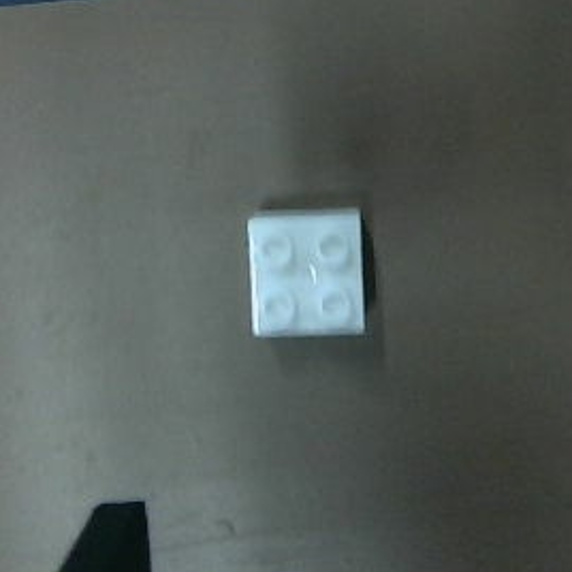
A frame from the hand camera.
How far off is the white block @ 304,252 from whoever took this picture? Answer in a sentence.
From the viewpoint of this photo, the white block @ 304,252 is 11.1 inches away.
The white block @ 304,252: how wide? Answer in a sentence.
Edge to edge, the white block @ 304,252 spans 1.2 inches.
